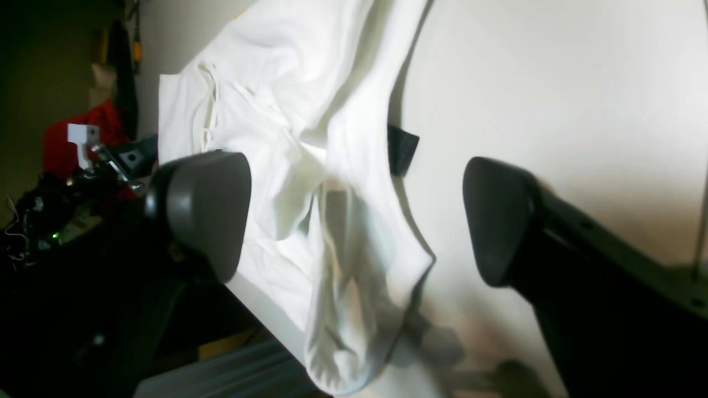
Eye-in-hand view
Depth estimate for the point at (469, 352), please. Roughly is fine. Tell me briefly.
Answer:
13cm or so.
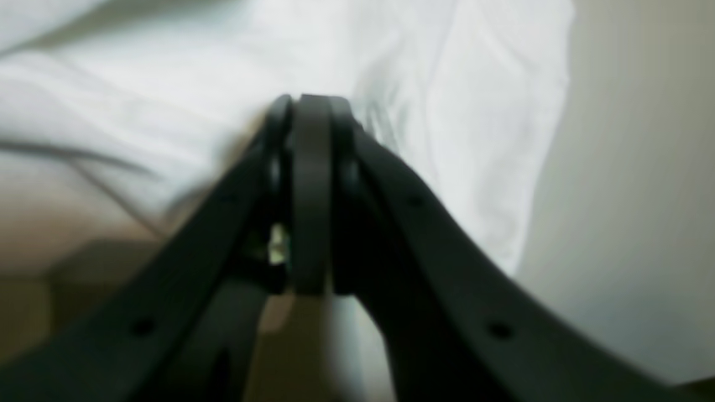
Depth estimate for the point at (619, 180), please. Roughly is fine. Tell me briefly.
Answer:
16cm or so.
